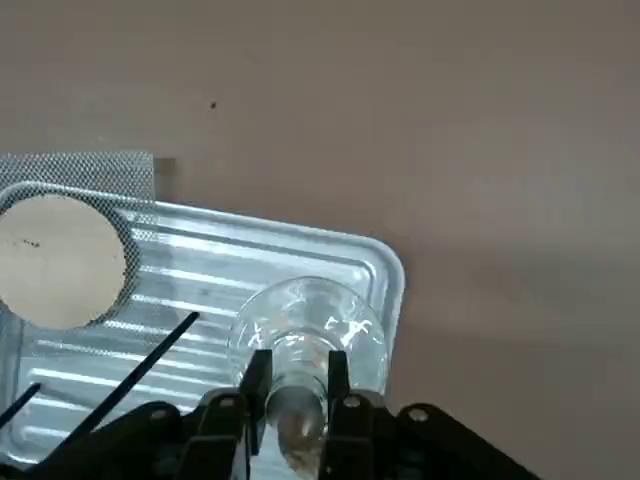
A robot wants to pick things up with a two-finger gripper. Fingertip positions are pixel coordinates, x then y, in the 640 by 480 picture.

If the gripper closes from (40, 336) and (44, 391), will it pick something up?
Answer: No

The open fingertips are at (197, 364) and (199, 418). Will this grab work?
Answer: No

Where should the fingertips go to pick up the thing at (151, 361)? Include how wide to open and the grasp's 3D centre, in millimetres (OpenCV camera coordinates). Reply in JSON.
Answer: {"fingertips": [[103, 370], [153, 392]], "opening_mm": 26, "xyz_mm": [-93, 65, 185]}

